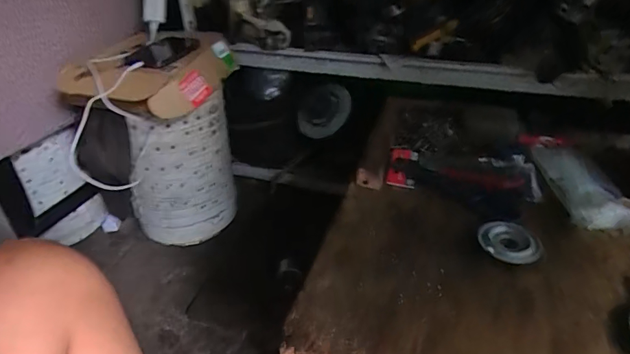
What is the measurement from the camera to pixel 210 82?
33.21 inches

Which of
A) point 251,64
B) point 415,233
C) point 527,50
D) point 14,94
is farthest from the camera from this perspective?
point 251,64

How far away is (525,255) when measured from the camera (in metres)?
0.501

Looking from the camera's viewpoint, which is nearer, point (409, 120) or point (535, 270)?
point (535, 270)

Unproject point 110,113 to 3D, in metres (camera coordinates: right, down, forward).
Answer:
(-0.363, -0.112, 0.732)

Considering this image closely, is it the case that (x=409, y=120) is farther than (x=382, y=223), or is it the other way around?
(x=409, y=120)

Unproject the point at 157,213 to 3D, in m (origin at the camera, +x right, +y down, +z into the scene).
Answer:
(-0.350, 0.081, 0.914)

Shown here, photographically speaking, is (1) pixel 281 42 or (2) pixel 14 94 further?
(1) pixel 281 42

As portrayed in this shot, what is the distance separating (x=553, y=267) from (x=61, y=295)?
52.8 centimetres

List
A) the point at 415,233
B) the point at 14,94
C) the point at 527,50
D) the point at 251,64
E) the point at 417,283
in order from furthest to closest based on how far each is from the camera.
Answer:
the point at 251,64
the point at 527,50
the point at 14,94
the point at 415,233
the point at 417,283

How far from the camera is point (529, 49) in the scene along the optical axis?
0.850m

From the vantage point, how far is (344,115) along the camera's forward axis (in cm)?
101.1

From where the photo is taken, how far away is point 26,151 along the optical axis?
2.680 feet

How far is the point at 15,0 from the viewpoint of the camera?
2.246ft

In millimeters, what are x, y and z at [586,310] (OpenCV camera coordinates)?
(298, 146, 451)

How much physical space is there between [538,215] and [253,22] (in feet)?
2.145

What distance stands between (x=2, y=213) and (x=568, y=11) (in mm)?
1187

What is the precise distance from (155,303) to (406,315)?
636 mm

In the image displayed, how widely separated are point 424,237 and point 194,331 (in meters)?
0.514

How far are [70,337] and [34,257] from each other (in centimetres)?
7.7

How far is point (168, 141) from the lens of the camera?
0.816 metres

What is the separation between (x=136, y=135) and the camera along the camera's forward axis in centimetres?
79.1

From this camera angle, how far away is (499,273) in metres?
0.496
